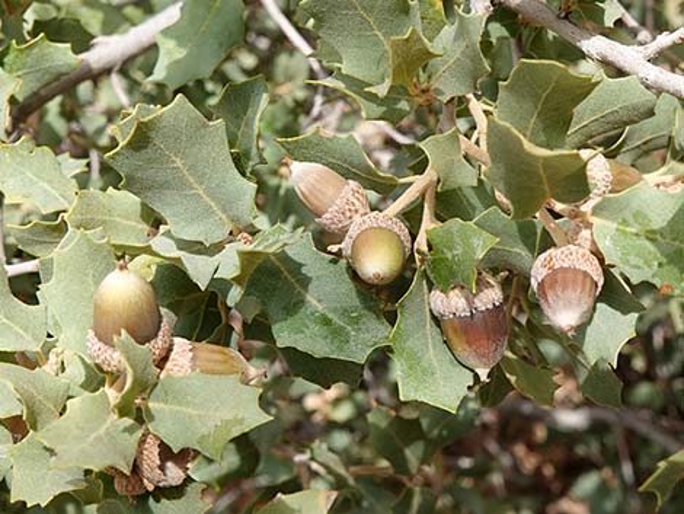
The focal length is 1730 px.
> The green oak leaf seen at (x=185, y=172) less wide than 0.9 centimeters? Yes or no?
No
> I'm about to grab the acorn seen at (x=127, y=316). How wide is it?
It measures about 1.4 centimeters.
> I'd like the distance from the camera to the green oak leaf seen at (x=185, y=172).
Around 33.9 centimeters.
